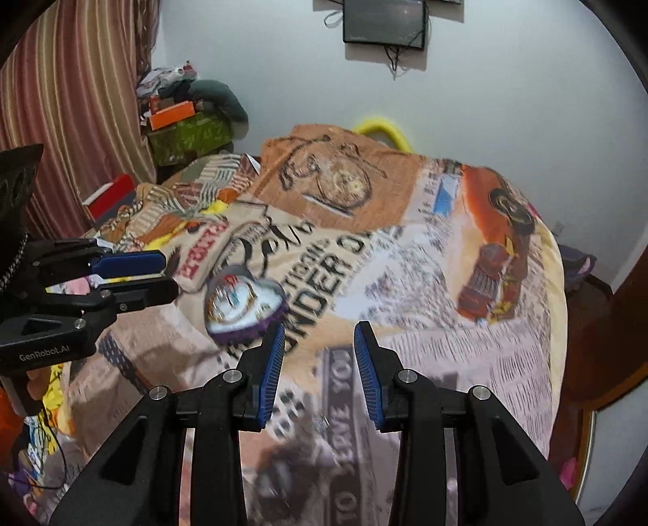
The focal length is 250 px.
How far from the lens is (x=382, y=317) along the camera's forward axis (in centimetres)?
27.3

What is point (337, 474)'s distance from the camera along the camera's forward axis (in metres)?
0.146

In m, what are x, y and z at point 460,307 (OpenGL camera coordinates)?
(0.189, -0.052, -0.286)

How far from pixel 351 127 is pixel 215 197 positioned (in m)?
0.870

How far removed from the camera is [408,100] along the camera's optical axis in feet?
3.288

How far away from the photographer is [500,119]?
817 millimetres

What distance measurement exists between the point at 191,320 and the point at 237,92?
1656mm

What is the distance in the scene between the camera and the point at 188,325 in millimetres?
285

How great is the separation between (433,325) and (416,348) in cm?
4.2

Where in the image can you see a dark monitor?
[384, 22]

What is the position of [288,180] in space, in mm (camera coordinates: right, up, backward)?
(-60, 196, -541)

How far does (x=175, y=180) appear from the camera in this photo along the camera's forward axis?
990mm

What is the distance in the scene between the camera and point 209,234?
380 millimetres

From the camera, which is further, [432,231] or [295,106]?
[295,106]

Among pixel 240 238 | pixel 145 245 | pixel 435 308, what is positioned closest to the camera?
pixel 435 308

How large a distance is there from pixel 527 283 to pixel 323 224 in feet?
1.422

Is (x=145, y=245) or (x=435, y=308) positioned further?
(x=145, y=245)

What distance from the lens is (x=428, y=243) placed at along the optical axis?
369 millimetres
